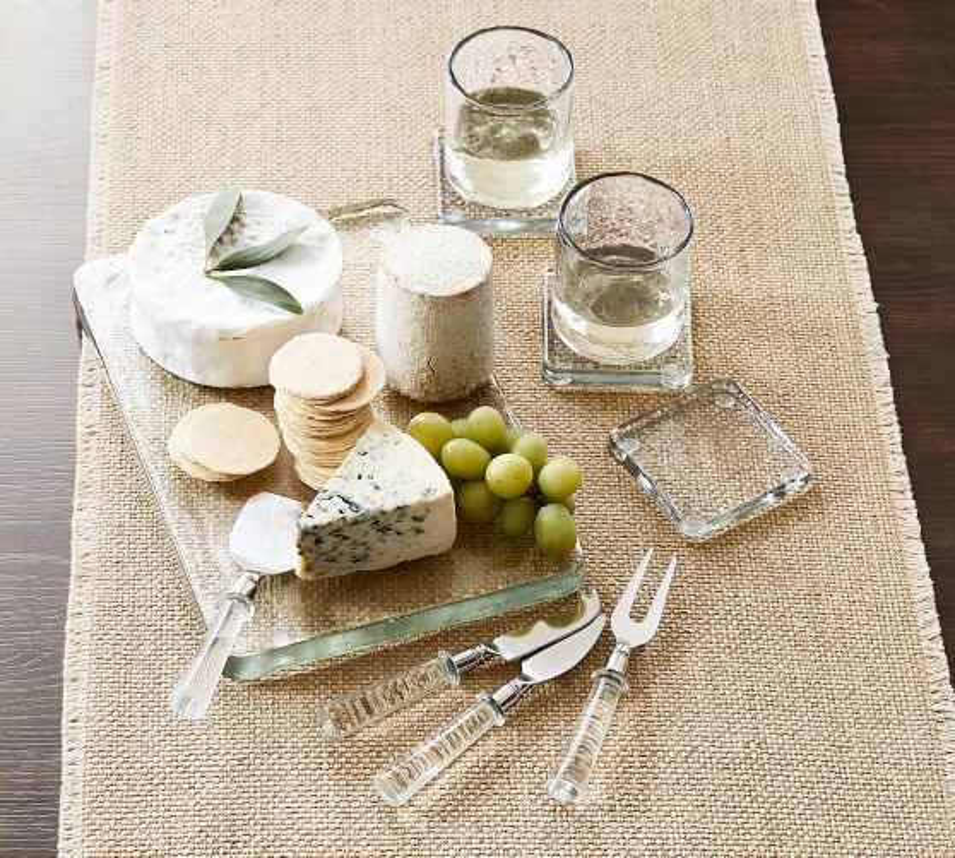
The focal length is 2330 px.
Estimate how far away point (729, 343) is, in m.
1.61
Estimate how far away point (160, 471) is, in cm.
149.1
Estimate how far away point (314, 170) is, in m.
1.69
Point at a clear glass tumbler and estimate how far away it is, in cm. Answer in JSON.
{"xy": [622, 268], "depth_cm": 150.1}
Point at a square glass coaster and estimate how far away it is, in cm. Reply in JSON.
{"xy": [711, 459], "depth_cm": 153.3}
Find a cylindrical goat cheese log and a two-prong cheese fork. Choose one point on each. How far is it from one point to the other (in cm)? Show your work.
Cylindrical goat cheese log: at (435, 312), depth ≈ 147.3 cm
Two-prong cheese fork: at (610, 685), depth ≈ 142.0 cm
Offset across the image ≈ 25.4 cm
Depth offset = 147.3 − 142.0 = 5.3 cm
Total distance = √(offset across the image² + depth offset²) = √(25.4² + 5.3²) = 25.9 cm
